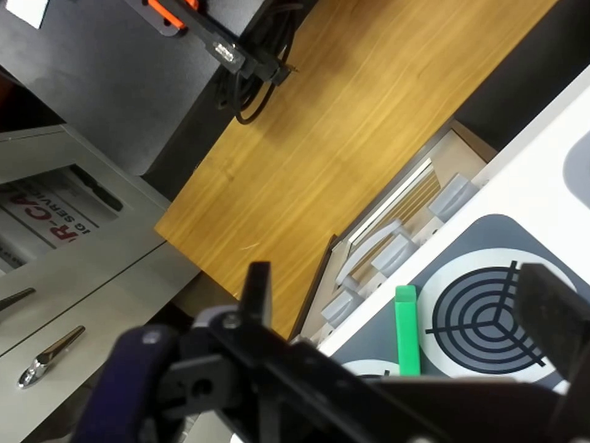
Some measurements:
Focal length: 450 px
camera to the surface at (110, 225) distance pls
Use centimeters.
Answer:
109.0 centimeters from the camera.
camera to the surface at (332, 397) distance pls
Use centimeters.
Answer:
8.2 centimeters from the camera.
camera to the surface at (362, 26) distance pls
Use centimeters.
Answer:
77.8 centimeters from the camera.
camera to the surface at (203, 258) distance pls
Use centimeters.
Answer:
97.2 centimeters from the camera.
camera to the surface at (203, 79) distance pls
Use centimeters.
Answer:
41.6 centimeters from the camera.
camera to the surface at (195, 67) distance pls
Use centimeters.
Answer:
41.5 centimeters from the camera.
